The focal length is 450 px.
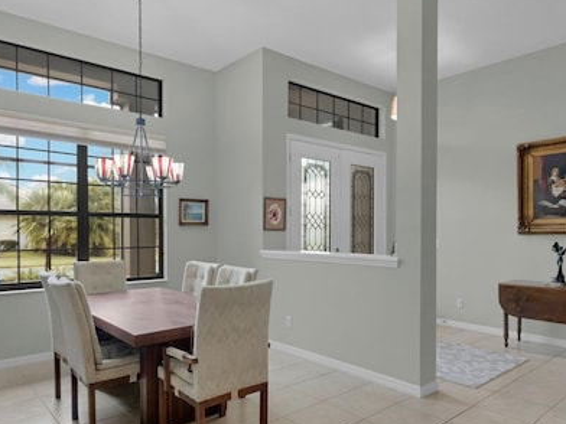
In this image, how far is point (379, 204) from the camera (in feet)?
20.2

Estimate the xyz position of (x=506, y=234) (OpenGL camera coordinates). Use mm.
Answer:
(2541, -263, -5017)

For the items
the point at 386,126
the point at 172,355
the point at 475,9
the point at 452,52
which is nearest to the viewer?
the point at 172,355

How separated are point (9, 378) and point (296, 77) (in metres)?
4.12

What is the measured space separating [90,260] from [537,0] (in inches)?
188

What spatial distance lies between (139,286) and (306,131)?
2.58m

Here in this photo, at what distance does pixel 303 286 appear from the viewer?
4.32 m

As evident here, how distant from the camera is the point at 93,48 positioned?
4665 millimetres

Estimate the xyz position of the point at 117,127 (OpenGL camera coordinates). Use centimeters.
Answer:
(-171, 86, -475)

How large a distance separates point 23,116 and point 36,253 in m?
1.27

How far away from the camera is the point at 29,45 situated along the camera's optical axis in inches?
169

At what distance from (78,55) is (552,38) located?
4724mm

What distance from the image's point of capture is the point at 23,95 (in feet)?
13.9

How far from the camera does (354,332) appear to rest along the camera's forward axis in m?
3.78

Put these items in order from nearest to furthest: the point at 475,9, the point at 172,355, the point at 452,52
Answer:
1. the point at 172,355
2. the point at 475,9
3. the point at 452,52

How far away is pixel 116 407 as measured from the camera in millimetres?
3074

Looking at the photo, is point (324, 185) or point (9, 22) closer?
point (9, 22)

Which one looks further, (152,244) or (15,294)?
(152,244)

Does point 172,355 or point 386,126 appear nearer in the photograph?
point 172,355

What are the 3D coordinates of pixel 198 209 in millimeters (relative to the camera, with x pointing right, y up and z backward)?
(-994, 14, -5323)

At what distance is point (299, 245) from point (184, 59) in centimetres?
250

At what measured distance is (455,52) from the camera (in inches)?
195

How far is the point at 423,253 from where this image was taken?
3302mm
